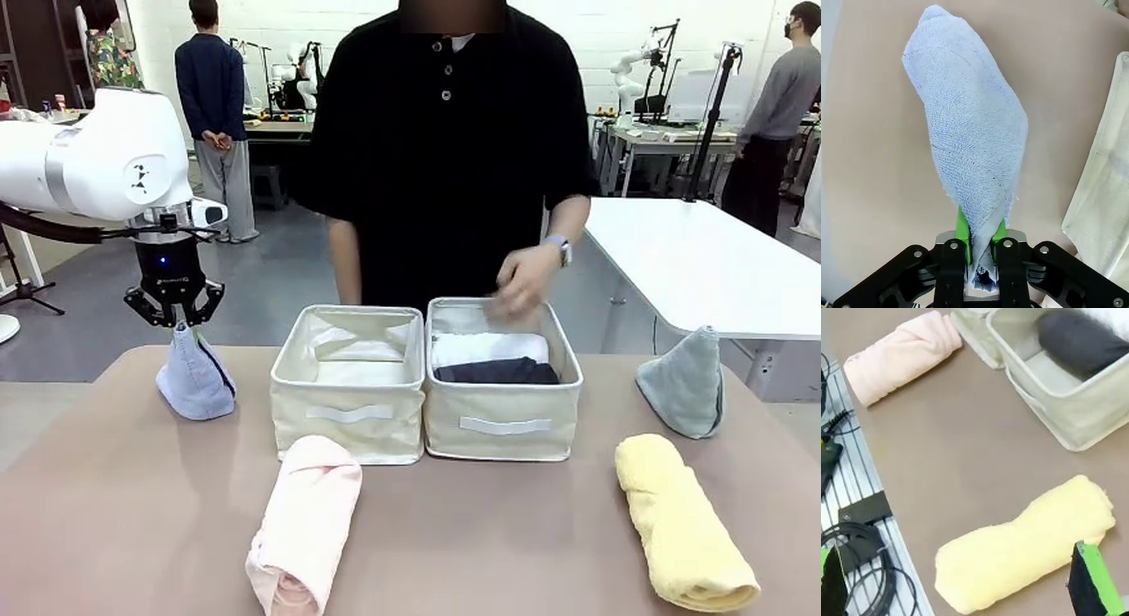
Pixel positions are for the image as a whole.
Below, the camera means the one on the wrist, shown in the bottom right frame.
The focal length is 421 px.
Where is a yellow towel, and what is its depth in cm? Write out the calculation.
Pixel: (1024, 543)
Opposite edges: (937, 591), (1109, 501)
Span in pixels = √((1109 − 937)² + (591 − 501)²) = 194 px
Actual span ≈ 24.1 cm
Depth = focal length × actual span ÷ span in pixels = 421 × 24.1 ÷ 194 = 52.3 cm
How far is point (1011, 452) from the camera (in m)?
0.648
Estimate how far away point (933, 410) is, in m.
0.755
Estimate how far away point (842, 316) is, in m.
1.055
